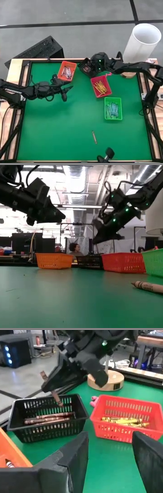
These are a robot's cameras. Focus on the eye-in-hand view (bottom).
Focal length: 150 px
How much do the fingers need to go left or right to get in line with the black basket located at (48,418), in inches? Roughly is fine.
5 to the left
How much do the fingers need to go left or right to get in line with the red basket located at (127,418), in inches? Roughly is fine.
3 to the right
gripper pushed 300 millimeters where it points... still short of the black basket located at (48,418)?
No
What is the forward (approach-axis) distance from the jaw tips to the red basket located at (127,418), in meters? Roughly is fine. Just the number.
0.25
